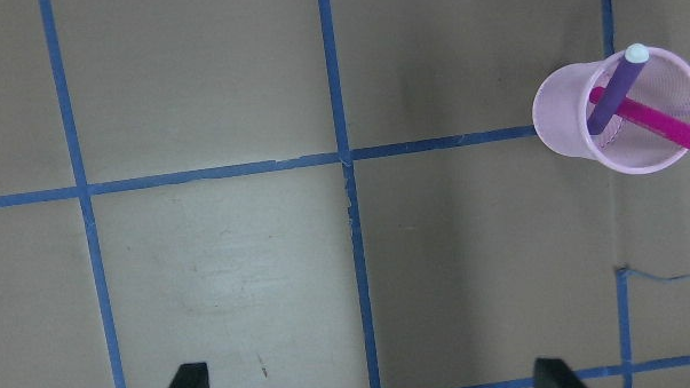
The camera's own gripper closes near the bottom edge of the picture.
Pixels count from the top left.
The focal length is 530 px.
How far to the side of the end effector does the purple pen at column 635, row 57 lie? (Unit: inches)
7.6 in right

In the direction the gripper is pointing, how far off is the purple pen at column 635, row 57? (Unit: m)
0.210 m

